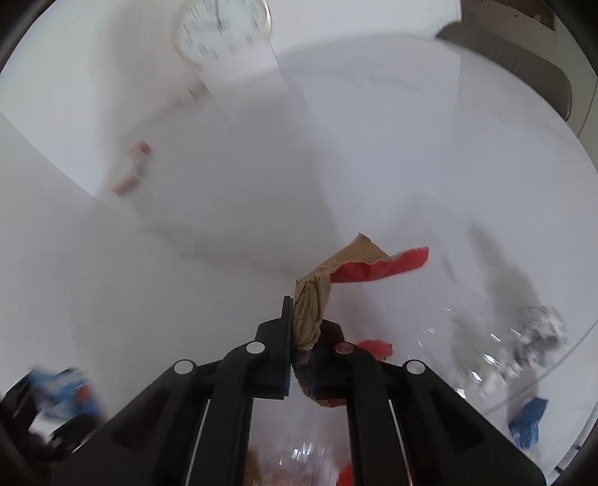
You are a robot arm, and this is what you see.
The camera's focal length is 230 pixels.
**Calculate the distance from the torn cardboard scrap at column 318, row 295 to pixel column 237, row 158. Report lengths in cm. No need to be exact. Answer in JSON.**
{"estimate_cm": 26}

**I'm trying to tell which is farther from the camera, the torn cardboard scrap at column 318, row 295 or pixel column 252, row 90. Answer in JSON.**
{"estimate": "pixel column 252, row 90"}

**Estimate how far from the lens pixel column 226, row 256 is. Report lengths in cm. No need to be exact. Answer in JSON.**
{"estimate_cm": 23}

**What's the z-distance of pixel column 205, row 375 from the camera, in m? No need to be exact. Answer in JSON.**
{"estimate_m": 0.07}

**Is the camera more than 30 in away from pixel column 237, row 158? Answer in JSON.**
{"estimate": false}

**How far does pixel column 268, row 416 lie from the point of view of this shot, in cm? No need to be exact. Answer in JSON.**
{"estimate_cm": 16}

